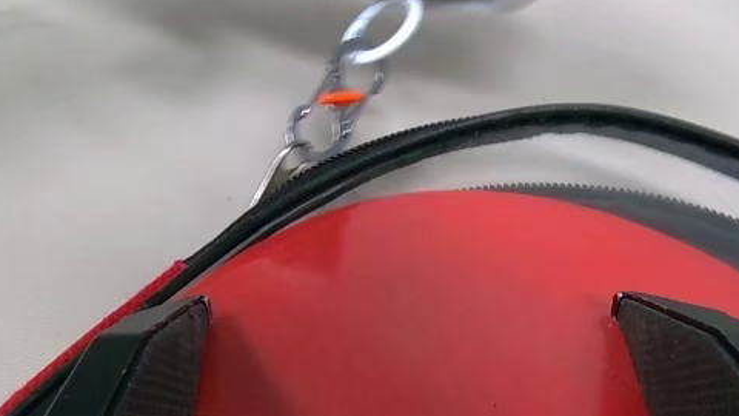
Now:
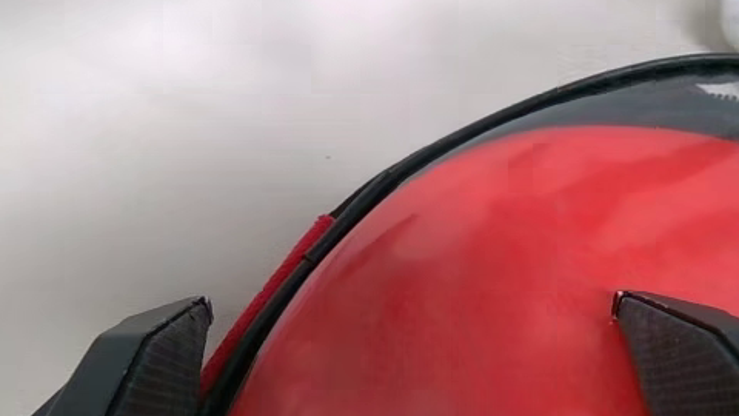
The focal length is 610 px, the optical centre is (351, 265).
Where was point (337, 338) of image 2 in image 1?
hidden
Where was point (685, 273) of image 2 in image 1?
[515, 387]
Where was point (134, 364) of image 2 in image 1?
on the gripper
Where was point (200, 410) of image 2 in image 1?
on the gripper
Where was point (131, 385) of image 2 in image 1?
on the gripper
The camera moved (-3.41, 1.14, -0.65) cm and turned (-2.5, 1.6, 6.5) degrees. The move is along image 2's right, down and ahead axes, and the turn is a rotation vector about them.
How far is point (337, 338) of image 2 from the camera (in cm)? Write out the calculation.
In image 1: hidden, so can't triangulate
Depth by eye: about 10.8 cm
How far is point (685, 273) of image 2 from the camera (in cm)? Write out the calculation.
In image 1: (515, 387)
Lens distortion: small
Corrected for the turn = (515, 387) rotated by (2.5, -1.6, -6.5) degrees = (507, 341)
Parallax in x = 507 - 685 = -178 px
Pixels from centre = 507 - 351 = 156 px
Depth = (focal length * move right - pixels from centre * move ahead) / parallax = (610 * (-3.41) - 156 * (-0.65)) / (-178) = (-2080.1 - (-101.4)) / (-178) = -1978.7 / (-178) = 11.1 cm
